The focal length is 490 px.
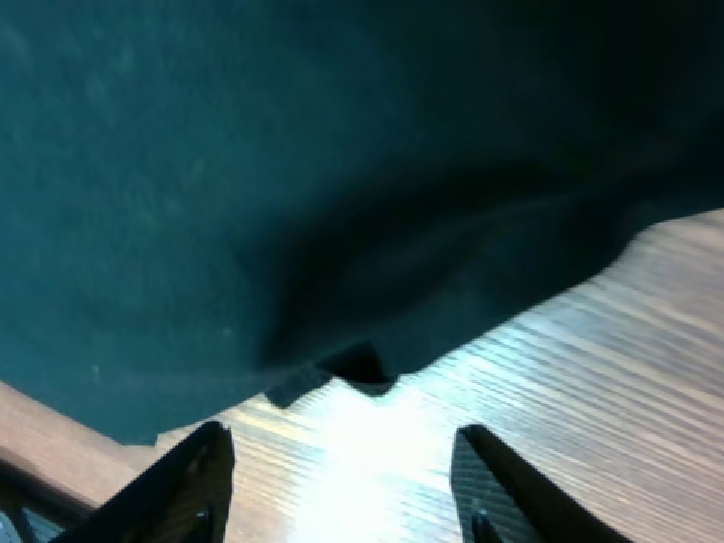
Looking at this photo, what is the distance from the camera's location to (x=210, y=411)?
20.8 centimetres

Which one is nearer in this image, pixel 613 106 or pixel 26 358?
pixel 613 106

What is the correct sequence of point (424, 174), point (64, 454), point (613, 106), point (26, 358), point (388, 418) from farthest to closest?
point (64, 454), point (26, 358), point (388, 418), point (424, 174), point (613, 106)

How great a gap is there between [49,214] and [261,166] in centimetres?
9.5

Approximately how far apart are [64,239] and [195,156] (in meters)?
0.077

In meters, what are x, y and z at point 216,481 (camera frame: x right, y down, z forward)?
(-0.026, 0.037, 0.085)

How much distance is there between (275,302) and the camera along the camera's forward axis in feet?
0.526

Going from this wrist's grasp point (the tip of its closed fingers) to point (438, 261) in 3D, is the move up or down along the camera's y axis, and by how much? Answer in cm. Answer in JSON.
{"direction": "up", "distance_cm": 3.7}

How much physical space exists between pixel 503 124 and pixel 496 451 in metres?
0.069

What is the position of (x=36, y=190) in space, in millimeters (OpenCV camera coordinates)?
(-115, -29, 168)

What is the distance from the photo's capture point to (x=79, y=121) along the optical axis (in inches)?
5.69

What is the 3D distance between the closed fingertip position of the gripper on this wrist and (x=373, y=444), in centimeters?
9.6

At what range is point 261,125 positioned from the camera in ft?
0.415

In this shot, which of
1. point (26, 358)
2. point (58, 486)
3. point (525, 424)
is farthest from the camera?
point (58, 486)

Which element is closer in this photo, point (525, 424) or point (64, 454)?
point (525, 424)

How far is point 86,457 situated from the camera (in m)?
0.284

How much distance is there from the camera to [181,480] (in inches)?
2.66

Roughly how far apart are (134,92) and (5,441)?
304 millimetres

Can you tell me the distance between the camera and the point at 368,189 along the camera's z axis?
0.128 metres

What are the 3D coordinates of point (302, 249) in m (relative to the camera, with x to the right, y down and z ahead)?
(-0.018, -0.007, 0.146)

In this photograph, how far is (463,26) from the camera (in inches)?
3.96

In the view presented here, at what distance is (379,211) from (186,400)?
0.438 feet

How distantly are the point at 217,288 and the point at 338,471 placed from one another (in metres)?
0.094

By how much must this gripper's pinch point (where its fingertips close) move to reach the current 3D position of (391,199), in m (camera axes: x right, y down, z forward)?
(0.012, -0.053, 0.033)

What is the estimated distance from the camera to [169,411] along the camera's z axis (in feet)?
0.721

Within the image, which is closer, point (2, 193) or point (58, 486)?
point (2, 193)

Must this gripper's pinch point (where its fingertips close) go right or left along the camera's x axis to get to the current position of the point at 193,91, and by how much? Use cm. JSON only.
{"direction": "left", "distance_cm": 4.0}
